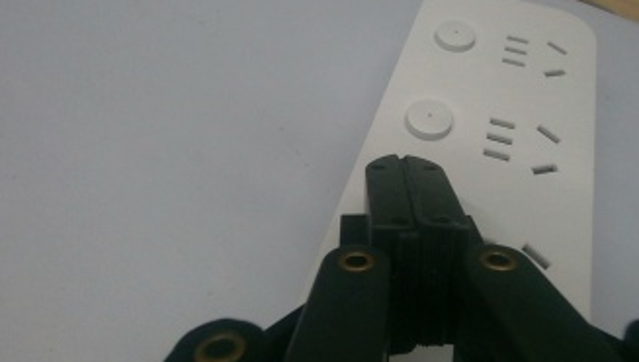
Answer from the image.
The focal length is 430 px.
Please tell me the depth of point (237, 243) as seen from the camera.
143 mm
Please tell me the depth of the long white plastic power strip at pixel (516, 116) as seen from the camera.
129 mm
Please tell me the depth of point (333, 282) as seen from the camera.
67 mm
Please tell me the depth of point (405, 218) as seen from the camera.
77 mm
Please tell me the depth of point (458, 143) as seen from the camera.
124 mm
